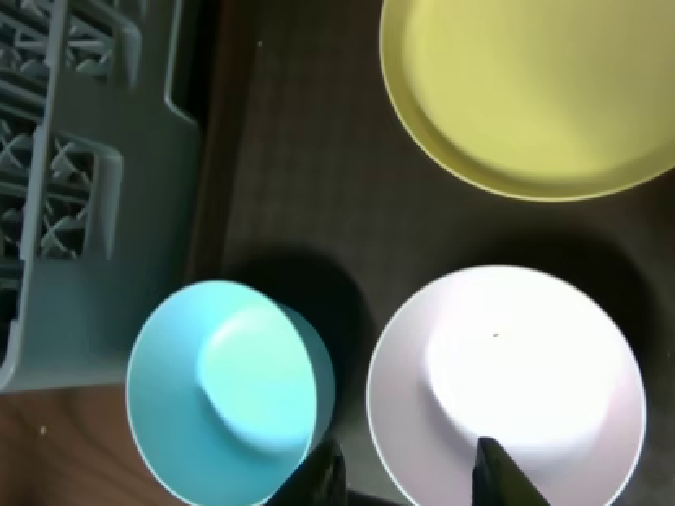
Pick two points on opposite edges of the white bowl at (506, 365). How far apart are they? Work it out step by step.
True size ~ 12.3 cm
Edges: (367, 407), (643, 391)
Size in pixels = sqrt((643 - 367)**2 + (407 - 391)**2) = 276 px
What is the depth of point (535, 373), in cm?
26.5
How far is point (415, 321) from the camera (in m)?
0.26
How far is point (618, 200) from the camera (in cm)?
25.8
